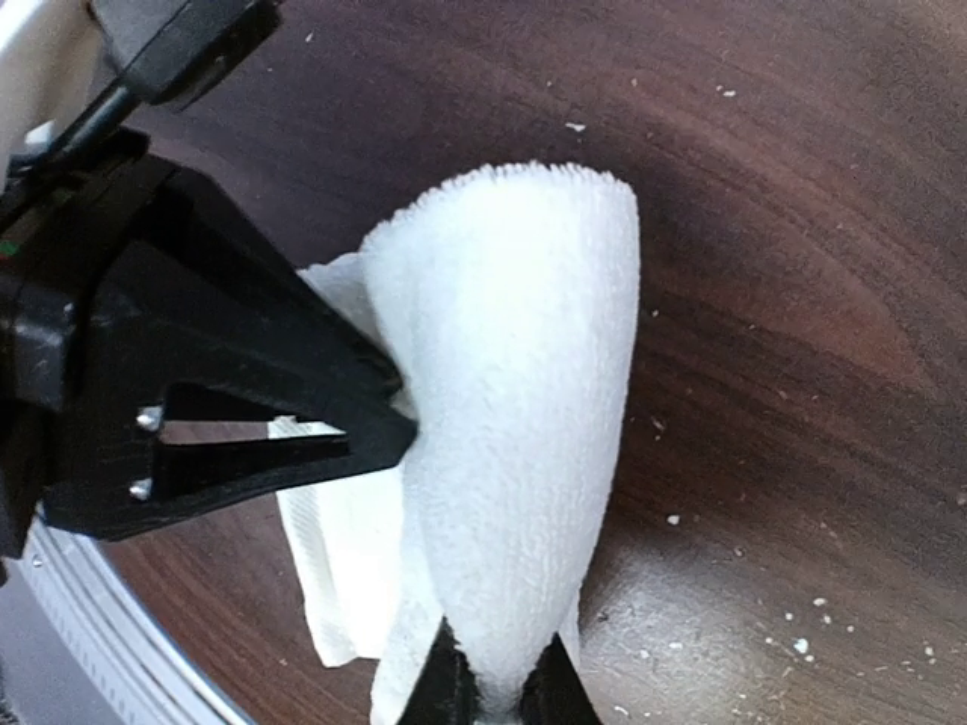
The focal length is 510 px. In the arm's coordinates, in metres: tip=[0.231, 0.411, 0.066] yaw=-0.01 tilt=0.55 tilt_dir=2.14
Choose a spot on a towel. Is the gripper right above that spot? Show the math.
Towel: at (519, 313)
Where the gripper would land: (556, 551)
Gap right in the image: about 0.007 m (measured parallel to the ground, though from here the point appears left of the landing spot)
Gap up in the image: about 0.061 m
Image right, in the arm's axes = (cos(yaw), sin(yaw)) = (cos(-0.01), sin(-0.01)) = (1.000, -0.010)
Image up, in the arm's axes = (-sin(yaw), cos(yaw)) = (0.010, 1.000)
Move = gap right * image right + gap up * image up = 0.007 * (1.000, -0.010) + 0.061 * (0.010, 1.000) = (0.008, 0.061) m
Goal = tip + move = (0.231, 0.411) + (0.008, 0.061) = (0.239, 0.472) m
Length of the move = sqrt(0.008^2 + 0.061^2) = 0.062 m
Lined up (within 0.02 m)? 0.062 >= 0.02, so no
